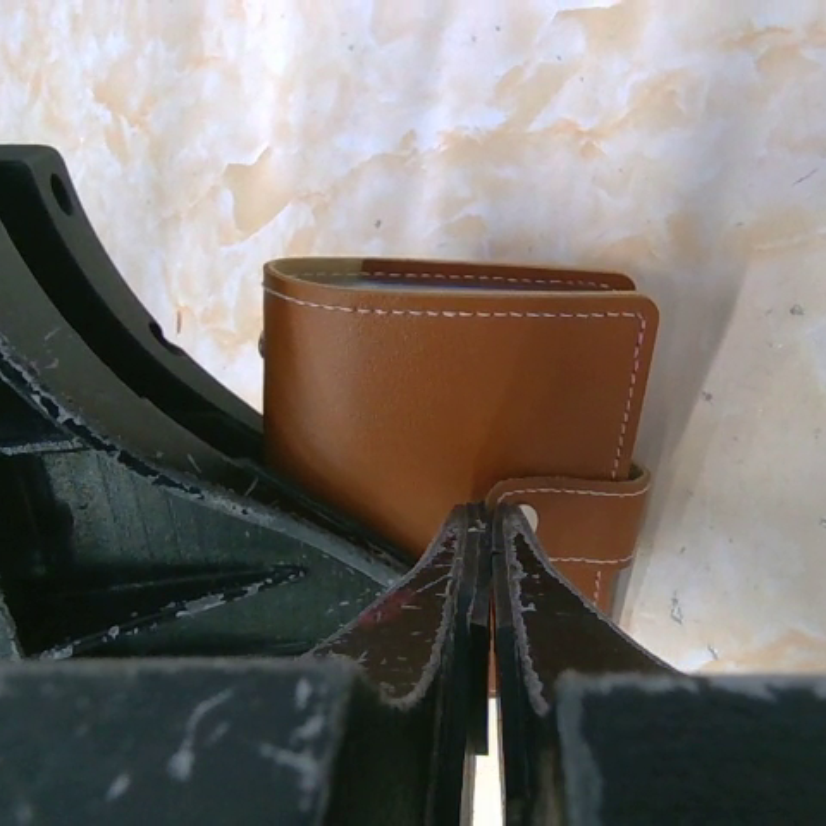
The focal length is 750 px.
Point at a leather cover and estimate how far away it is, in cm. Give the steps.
Position in the image: (456, 370)
Edges: (265, 420), (634, 443)
Size in the image = sqrt((634 - 265)**2 + (443 - 420)**2) = 370 px
Physical size ~ 7.3 cm
Depth = focal length * physical size / size in the image = 750 * 7.3 / 370 = 14.8 cm
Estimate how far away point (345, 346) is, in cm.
13.6
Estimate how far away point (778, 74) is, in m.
0.152
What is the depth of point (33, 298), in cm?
11.6
